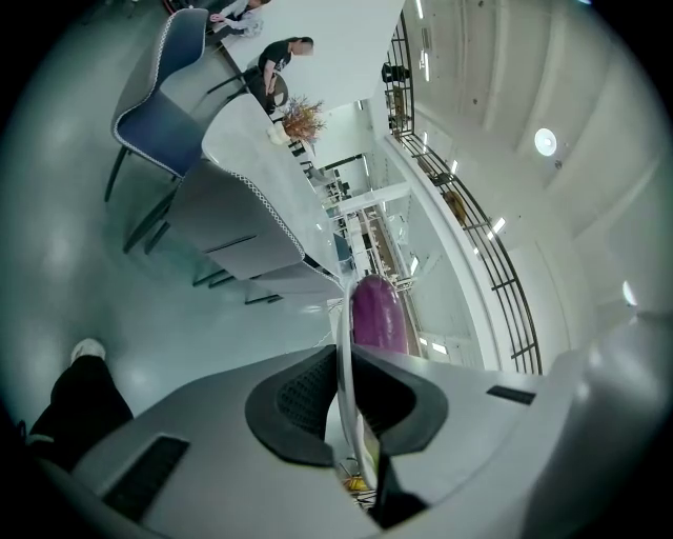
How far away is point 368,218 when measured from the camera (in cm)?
384.0

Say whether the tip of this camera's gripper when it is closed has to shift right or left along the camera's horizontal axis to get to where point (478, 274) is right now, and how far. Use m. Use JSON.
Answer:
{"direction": "right", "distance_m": 2.528}

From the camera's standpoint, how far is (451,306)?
11.860 feet

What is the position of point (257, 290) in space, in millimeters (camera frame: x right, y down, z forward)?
(-772, 208, 1400)

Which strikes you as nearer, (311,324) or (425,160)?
(311,324)

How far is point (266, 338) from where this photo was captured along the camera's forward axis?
131.7 centimetres

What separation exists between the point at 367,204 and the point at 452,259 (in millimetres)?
2272

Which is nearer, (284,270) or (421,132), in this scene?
(284,270)

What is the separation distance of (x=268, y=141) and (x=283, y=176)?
0.636 feet

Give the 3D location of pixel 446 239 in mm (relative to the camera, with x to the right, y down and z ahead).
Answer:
(2137, -570, 2790)

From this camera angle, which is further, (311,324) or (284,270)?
(311,324)

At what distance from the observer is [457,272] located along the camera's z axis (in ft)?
8.322

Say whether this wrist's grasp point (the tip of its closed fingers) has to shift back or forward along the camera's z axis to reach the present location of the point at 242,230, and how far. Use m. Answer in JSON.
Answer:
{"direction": "forward", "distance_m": 0.290}

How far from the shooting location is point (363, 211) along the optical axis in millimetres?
3706

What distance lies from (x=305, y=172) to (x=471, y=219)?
383.3cm

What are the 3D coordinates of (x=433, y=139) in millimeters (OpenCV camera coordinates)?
(4272, -5800, 5361)

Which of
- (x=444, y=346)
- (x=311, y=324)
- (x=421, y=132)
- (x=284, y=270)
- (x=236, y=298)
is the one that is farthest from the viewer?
(x=421, y=132)

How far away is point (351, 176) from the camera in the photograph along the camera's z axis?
23.385ft

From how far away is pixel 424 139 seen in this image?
5777 millimetres

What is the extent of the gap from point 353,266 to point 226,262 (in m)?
2.997

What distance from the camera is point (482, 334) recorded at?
6.795 feet

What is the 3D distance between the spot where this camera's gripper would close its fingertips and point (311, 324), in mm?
2341

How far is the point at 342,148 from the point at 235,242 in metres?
7.208

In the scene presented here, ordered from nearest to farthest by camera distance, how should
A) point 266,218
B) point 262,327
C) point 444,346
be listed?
point 266,218, point 262,327, point 444,346

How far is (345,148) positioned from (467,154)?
4.722 meters

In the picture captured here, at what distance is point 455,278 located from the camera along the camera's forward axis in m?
2.603

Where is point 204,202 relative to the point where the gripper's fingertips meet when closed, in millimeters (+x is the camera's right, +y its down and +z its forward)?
(-354, -223, 212)
